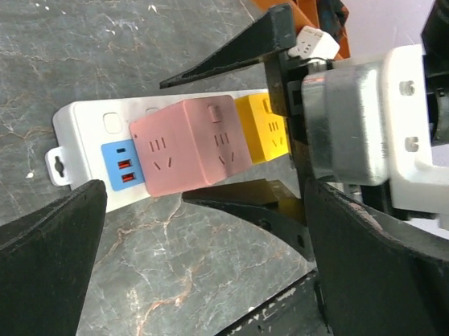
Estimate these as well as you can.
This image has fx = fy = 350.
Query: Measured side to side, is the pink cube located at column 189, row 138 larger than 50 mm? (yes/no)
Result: yes
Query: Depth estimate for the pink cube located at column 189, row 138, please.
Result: 22.7 cm
